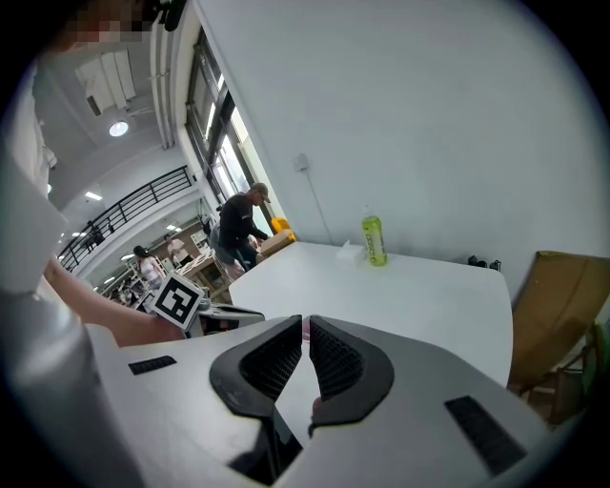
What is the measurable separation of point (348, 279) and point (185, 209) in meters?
6.127

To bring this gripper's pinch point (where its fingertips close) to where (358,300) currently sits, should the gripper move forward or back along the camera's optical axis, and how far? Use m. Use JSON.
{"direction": "forward", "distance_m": 0.291}

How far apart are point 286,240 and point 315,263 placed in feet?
1.719

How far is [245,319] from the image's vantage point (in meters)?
0.231

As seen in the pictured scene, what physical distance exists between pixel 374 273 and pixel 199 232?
19.716ft

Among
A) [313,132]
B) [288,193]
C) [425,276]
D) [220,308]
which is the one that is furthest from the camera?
[288,193]

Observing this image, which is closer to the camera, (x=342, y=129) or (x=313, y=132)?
(x=342, y=129)

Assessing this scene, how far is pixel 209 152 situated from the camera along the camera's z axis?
2323 millimetres

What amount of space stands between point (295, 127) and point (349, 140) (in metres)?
0.327

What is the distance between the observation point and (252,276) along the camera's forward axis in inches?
33.77

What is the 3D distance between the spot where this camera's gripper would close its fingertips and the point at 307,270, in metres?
0.572

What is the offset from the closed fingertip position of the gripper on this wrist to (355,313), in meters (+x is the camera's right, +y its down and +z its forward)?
(0.147, 0.140, 0.259)

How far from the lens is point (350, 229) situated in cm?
77.2

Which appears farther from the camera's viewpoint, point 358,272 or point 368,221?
point 358,272

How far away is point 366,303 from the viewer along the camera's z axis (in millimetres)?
377

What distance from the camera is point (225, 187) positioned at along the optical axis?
299.7 cm

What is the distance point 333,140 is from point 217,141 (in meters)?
2.513

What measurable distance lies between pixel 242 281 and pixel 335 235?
2.118ft

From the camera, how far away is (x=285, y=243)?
1.161 m

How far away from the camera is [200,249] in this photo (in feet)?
15.623

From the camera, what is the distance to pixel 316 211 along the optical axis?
0.885 meters

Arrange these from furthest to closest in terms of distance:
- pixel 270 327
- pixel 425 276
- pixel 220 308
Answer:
pixel 425 276, pixel 220 308, pixel 270 327

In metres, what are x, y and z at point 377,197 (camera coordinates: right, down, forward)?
(0.310, -0.197, 0.565)

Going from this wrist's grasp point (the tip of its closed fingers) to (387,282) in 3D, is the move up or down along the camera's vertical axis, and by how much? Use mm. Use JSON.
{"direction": "down", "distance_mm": 68}

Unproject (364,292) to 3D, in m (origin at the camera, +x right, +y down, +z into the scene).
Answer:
(0.183, 0.151, 0.417)

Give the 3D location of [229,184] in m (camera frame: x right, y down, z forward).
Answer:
(-1.660, -1.291, 2.794)

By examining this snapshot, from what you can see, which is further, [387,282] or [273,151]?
[273,151]
